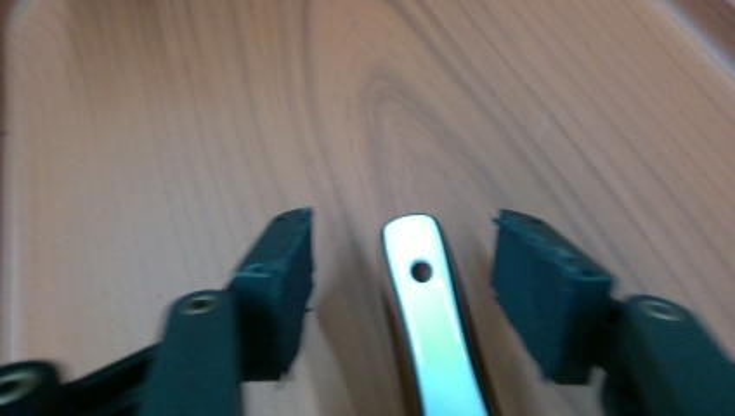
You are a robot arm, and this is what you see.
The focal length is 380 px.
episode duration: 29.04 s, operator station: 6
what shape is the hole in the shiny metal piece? small and round
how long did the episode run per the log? The log gives an episode duration of 29.04 s.
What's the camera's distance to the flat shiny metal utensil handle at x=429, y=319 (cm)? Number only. 9.8
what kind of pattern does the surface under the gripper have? It has a wood grain pattern with dark curving lines.
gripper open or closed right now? open
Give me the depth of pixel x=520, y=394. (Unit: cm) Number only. 9.9
